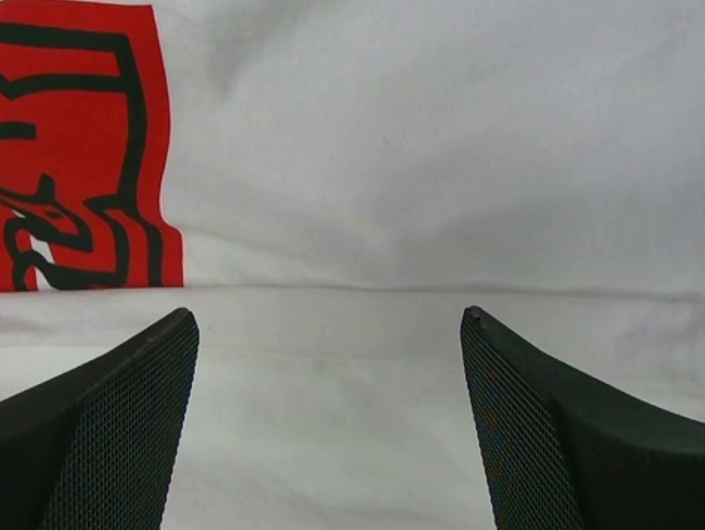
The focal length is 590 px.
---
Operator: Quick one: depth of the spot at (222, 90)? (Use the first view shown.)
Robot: 22.2 centimetres
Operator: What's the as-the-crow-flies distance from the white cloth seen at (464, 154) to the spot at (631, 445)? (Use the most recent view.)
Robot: 15.0 centimetres
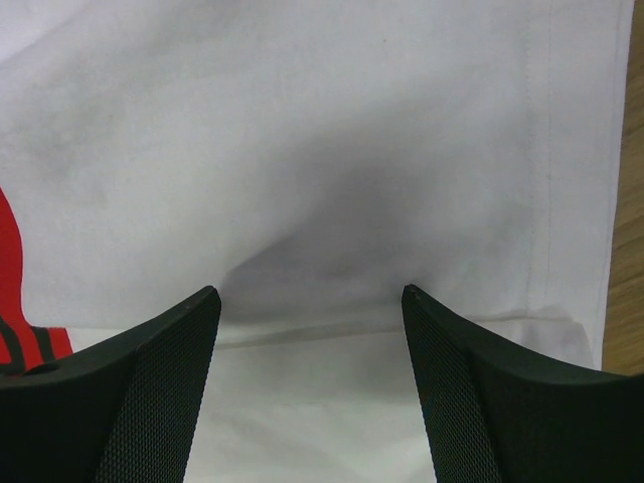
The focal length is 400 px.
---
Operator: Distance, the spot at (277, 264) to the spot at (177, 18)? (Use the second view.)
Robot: 9.1 centimetres
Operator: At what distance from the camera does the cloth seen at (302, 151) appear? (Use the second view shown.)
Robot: 13.9 centimetres
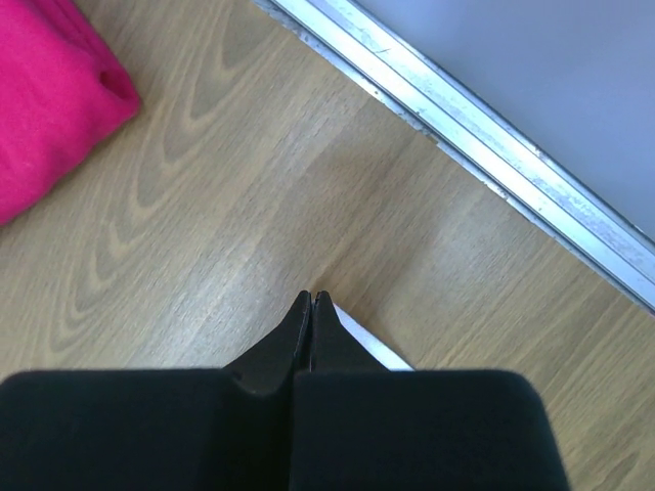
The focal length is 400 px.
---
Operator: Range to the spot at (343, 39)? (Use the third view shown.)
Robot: 18.6 centimetres
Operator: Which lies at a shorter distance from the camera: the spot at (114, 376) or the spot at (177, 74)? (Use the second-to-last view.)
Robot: the spot at (114, 376)
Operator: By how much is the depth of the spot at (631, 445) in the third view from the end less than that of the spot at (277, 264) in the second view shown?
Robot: 9.0 centimetres
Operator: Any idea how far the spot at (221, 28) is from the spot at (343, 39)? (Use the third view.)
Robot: 5.5 centimetres
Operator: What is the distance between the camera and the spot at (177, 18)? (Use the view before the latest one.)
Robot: 13.0 centimetres
